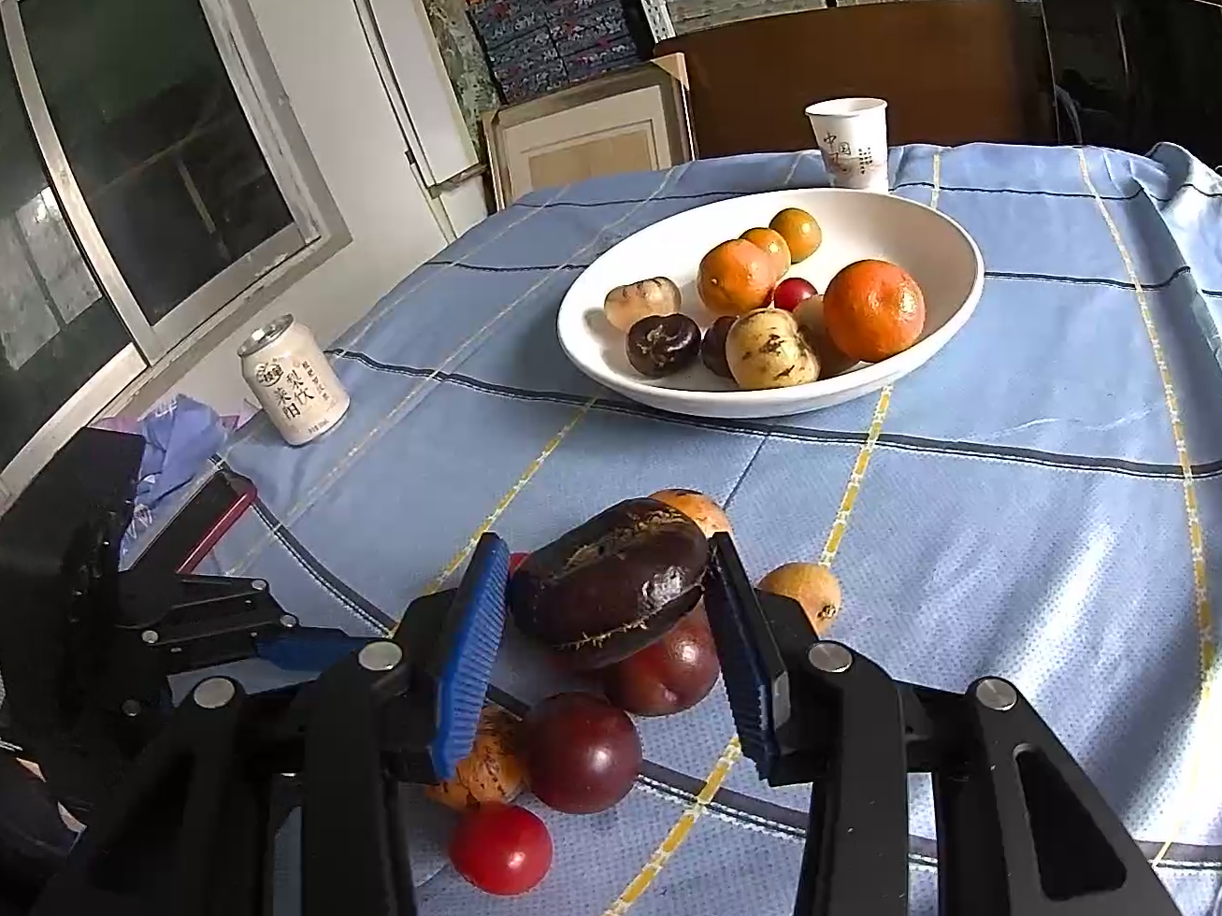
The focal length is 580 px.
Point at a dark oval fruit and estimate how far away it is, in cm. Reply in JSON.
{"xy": [610, 595], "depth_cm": 10.8}
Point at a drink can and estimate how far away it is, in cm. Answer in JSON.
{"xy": [294, 379], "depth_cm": 38.2}
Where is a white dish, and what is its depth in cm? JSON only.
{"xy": [826, 391], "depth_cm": 22.4}
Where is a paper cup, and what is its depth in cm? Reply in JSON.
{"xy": [850, 142], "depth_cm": 41.6}
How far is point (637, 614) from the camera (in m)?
0.107
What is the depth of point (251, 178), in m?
1.199
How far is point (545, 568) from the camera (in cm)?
11.7
